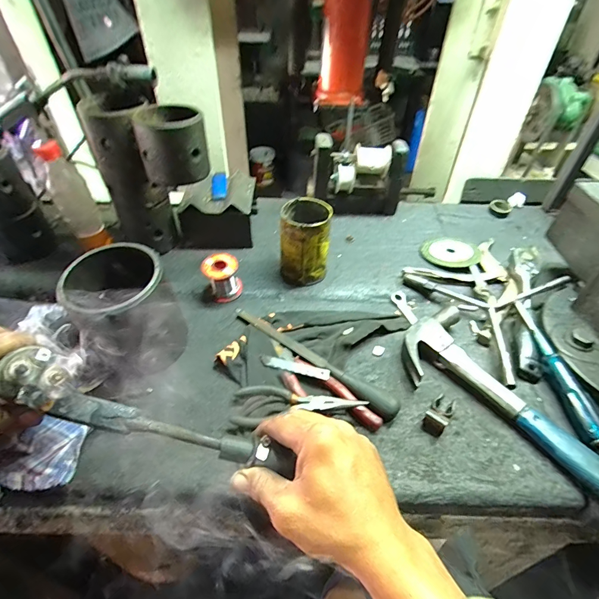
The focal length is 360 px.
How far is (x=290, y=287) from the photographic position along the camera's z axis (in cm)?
57.6

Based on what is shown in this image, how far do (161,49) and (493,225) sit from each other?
0.725 metres

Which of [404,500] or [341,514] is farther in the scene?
[404,500]

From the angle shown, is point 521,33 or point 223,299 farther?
point 521,33

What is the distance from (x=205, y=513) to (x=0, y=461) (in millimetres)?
220

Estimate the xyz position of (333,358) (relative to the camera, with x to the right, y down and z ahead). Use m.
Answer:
(0.044, 0.078, 0.477)

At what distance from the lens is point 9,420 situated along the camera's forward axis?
309 mm

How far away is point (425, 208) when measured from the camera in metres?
0.751

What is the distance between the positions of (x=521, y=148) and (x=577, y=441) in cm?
93.9

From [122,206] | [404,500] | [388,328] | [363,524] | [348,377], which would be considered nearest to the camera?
[363,524]

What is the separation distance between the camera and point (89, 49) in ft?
6.181

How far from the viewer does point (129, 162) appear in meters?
0.526

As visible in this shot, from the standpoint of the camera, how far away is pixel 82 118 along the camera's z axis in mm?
481

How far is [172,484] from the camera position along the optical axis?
14.86 inches

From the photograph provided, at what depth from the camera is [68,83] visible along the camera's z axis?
1.748 feet

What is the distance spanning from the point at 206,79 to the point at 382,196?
421 millimetres

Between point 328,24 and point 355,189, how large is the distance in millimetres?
377

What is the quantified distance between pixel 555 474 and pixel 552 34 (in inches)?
29.98

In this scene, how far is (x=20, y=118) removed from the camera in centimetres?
56.8

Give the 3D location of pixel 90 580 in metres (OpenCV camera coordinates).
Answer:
(-0.512, 0.689, 0.889)

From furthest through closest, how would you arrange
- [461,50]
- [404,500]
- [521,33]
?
1. [461,50]
2. [521,33]
3. [404,500]

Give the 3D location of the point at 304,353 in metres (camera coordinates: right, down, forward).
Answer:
(0.007, 0.072, 0.476)
